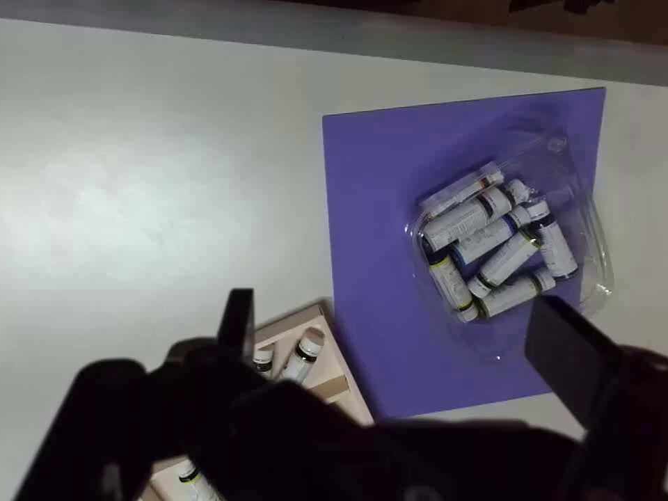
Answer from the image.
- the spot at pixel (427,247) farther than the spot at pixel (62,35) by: 0.100 m
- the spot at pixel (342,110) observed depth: 0.441 m
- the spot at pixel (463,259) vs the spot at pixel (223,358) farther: The spot at pixel (463,259)
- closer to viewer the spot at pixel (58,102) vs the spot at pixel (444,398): The spot at pixel (58,102)
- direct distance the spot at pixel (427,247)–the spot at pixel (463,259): 0.037 m
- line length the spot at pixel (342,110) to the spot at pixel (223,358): 0.359 m
